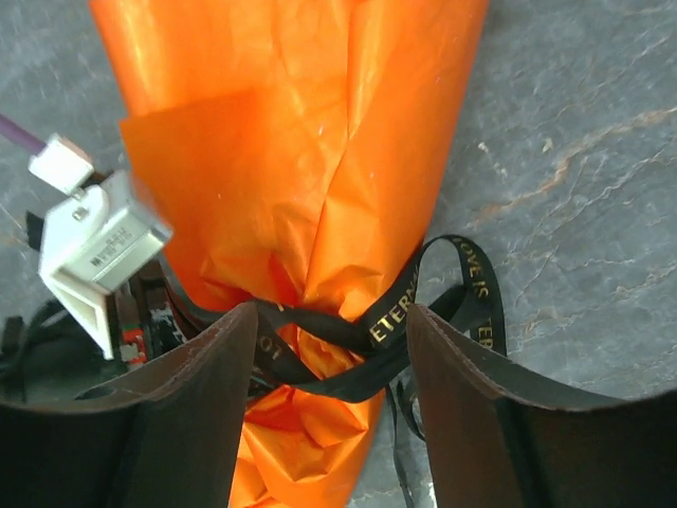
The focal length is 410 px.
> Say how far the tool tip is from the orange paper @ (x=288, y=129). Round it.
0.15 metres
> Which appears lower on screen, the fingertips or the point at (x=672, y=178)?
the fingertips
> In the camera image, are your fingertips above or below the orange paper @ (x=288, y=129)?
below
